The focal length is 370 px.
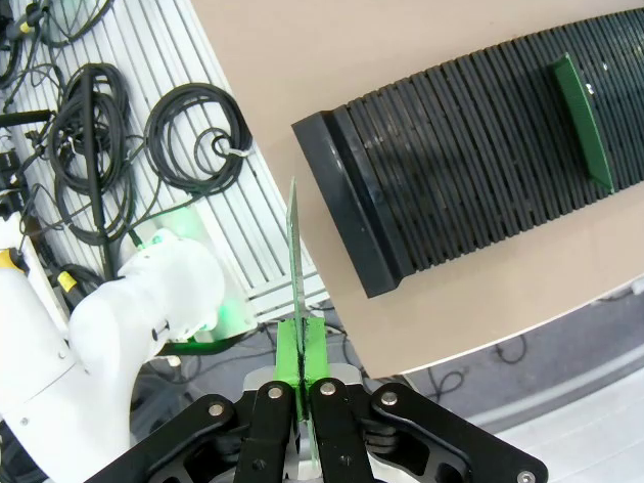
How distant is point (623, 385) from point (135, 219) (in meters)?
1.957

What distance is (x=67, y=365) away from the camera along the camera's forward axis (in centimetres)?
29.6

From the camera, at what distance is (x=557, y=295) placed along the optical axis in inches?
13.79

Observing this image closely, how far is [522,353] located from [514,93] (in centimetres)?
131.8

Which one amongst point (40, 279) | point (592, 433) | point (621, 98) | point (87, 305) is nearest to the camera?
point (621, 98)

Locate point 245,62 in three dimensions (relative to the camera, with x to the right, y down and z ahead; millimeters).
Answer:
(-81, -190, 357)

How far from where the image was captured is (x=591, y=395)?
1289 mm

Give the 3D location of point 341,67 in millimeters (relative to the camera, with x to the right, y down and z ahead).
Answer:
(20, -174, 341)

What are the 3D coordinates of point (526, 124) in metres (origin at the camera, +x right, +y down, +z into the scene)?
(0.193, -0.111, 0.301)

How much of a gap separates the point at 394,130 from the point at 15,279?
15.93 inches

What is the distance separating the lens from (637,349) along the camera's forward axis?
1192 mm

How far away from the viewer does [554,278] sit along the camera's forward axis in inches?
13.67

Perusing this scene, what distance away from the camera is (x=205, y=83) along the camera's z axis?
510 millimetres

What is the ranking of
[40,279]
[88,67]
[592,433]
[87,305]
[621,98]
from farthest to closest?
[592,433] → [40,279] → [88,67] → [87,305] → [621,98]

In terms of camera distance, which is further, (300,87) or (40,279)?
(40,279)

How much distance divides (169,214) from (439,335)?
0.442 meters

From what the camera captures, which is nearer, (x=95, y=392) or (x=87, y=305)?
(x=95, y=392)

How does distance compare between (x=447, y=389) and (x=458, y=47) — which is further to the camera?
(x=447, y=389)

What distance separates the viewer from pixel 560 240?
33.7cm

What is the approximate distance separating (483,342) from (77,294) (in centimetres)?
72.3

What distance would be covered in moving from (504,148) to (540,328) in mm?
1249

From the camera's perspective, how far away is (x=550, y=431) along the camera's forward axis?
4.111ft

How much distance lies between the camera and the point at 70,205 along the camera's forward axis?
62.0cm
